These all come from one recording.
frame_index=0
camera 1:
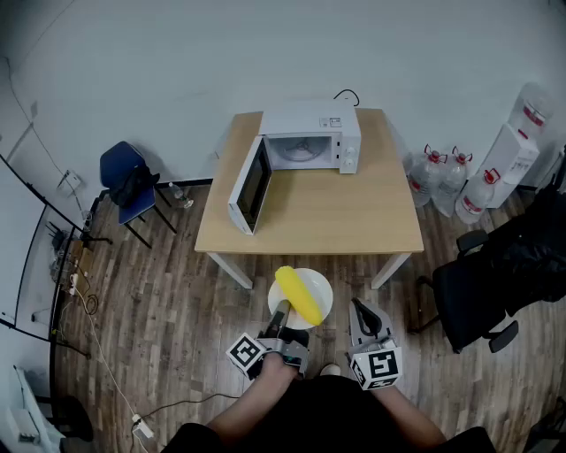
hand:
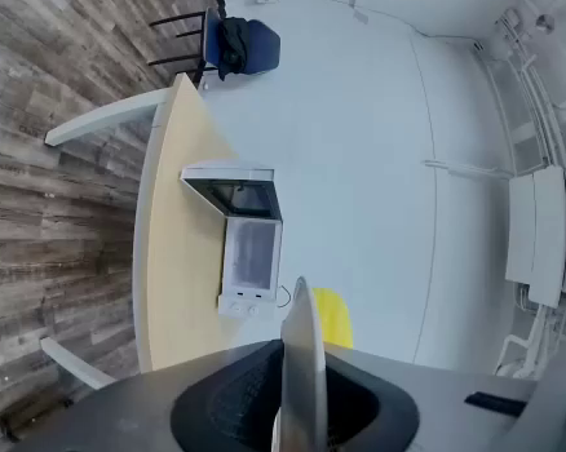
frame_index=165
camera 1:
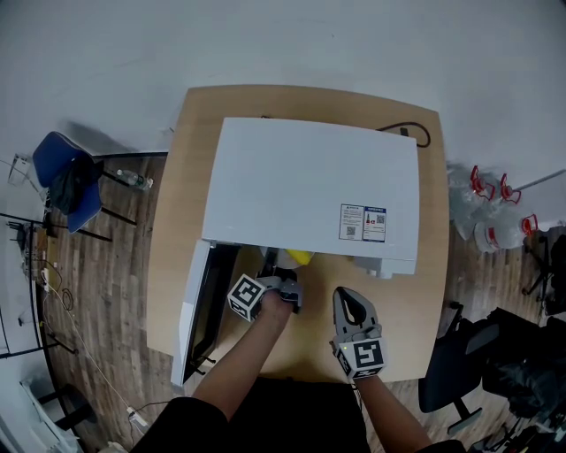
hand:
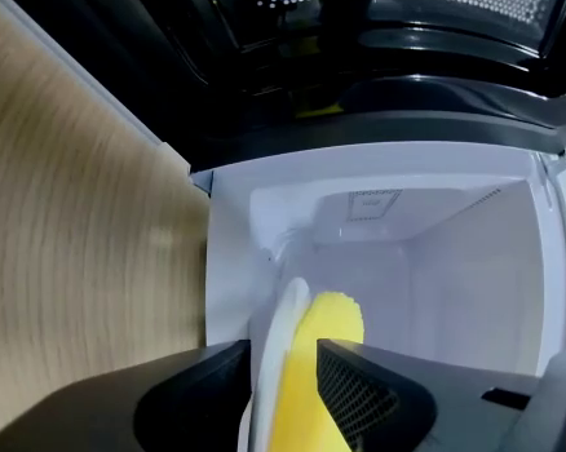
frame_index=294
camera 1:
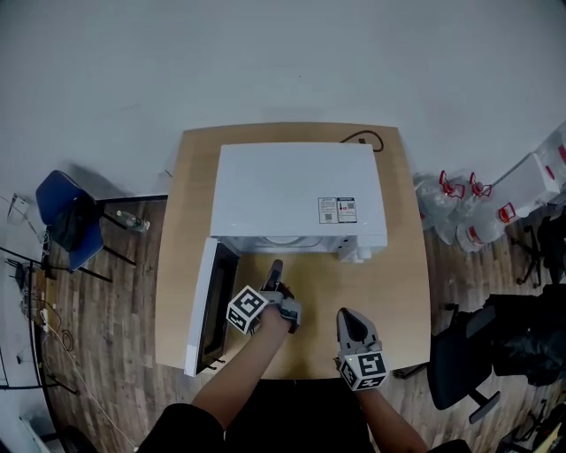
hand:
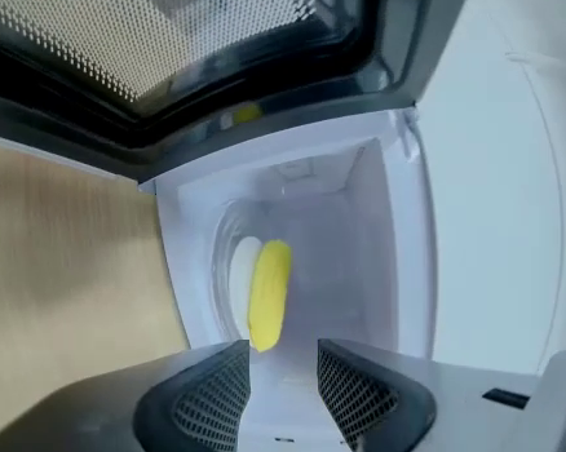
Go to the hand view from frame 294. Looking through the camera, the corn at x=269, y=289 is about 0.8 feet away.
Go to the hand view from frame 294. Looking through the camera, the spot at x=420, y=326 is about 0.4 feet away.
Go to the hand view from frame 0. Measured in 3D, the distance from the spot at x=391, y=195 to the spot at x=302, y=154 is 2.2 feet.
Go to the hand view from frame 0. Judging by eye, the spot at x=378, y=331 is 3.9 feet from the camera.
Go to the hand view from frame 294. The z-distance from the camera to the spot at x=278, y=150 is 0.5 feet.
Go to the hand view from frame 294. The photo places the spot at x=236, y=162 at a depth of 0.5 feet.
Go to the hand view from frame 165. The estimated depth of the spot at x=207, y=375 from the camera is 0.2 feet.
